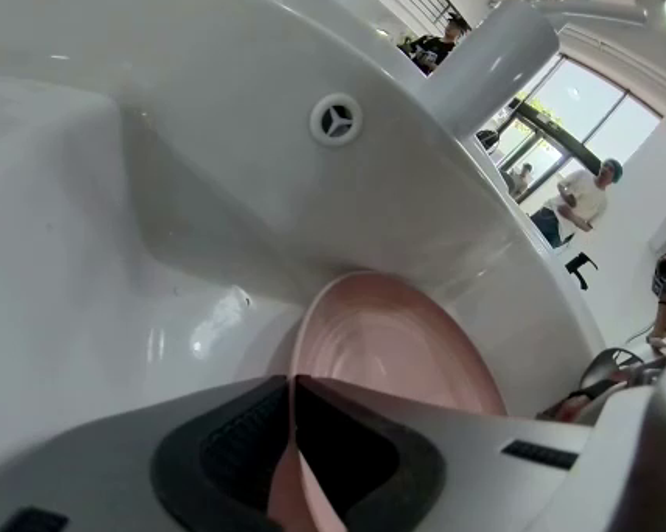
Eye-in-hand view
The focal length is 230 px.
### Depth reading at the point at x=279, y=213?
13.6cm

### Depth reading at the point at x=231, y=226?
12.8cm

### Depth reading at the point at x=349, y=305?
18.7cm

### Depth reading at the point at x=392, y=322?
21.9cm

